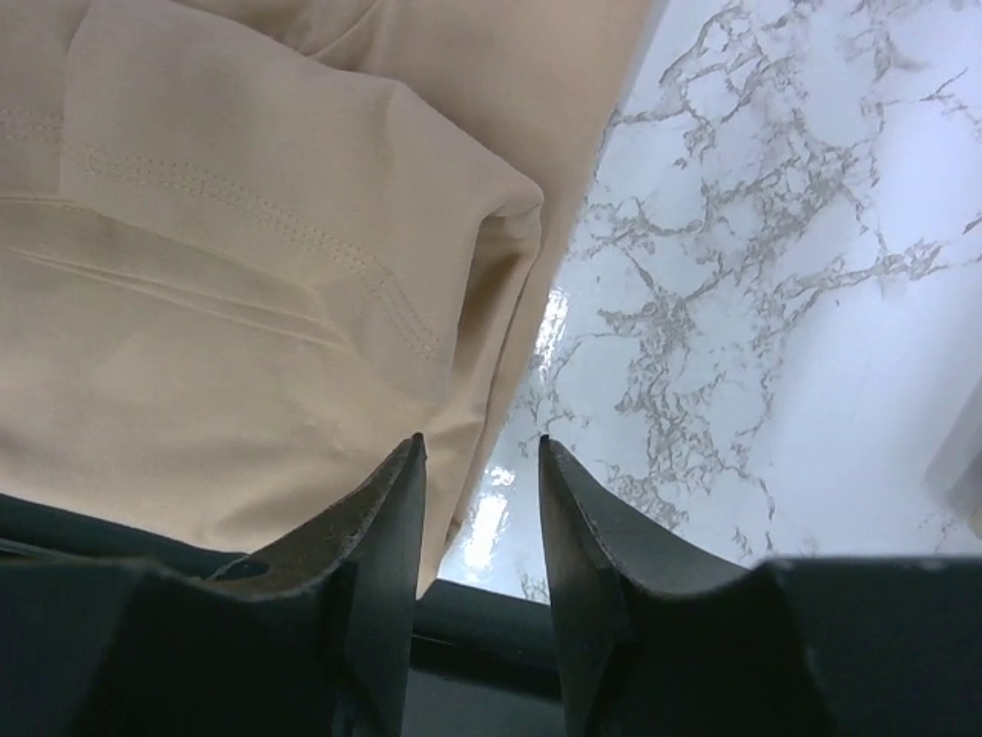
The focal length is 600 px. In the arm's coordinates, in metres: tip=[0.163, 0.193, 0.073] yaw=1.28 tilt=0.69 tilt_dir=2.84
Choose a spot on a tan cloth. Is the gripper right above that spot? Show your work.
Tan cloth: pixel (270, 269)
Going straight down, the gripper lands at: (480, 404)
Error right in the picture ~ -0.063 m
Error up in the picture ~ 0.045 m
Picture right, in the arm's axes = (cos(yaw), sin(yaw)) = (cos(1.28), sin(1.28)) = (0.287, 0.958)
Picture up, in the arm's axes = (-sin(yaw), cos(yaw)) = (-0.958, 0.287)
Move = error right * picture right + error up * picture up = -0.063 * (0.287, 0.958) + 0.045 * (-0.958, 0.287) = (-0.061, -0.047) m
Goal = tip + move = (0.163, 0.193) + (-0.061, -0.047) = (0.102, 0.146) m
Distance to move = sqrt((-0.061)**2 + (-0.047)**2) = 0.077 m
Lined up (within 0.02 m)? 0.077 >= 0.02, so no
